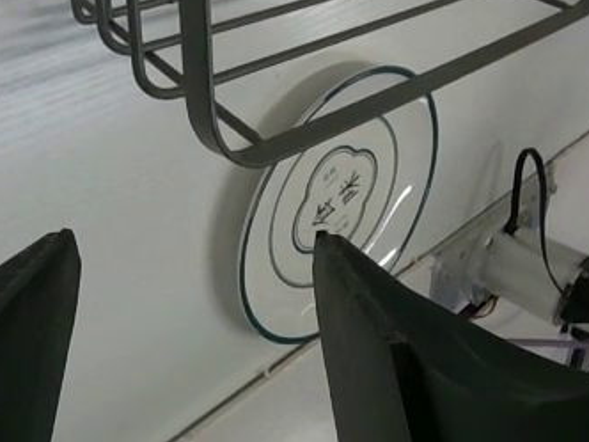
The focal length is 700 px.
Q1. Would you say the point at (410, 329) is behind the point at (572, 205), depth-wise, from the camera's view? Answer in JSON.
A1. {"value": false}

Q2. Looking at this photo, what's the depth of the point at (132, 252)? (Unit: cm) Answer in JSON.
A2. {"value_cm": 32.9}

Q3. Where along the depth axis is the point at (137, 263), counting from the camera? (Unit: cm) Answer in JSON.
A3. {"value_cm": 33.4}

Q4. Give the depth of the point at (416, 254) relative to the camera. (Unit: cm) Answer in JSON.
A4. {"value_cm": 55.9}

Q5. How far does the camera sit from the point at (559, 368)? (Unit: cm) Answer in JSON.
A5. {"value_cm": 8.0}

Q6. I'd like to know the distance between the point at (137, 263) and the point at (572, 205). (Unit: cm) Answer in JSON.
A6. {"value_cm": 59.3}

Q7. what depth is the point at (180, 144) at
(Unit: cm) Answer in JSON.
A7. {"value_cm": 32.2}

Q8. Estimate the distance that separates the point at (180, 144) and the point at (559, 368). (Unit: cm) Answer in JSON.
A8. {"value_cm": 26.1}

